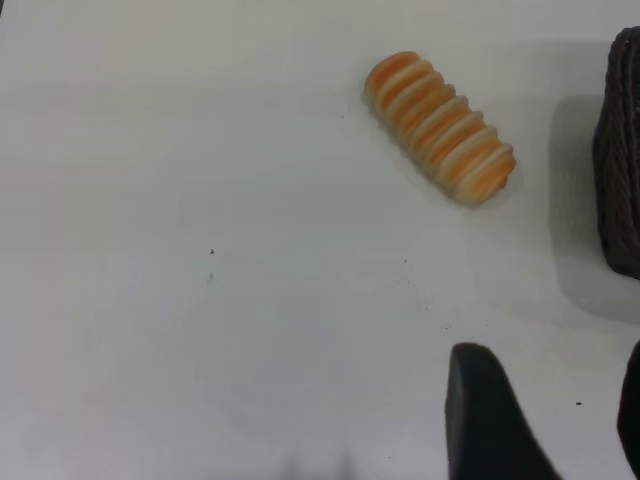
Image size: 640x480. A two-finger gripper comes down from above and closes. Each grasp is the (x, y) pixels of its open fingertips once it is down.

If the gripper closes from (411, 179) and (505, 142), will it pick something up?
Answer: Yes

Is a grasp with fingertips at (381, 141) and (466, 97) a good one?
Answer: Yes

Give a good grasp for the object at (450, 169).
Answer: [[373, 133], [472, 107]]

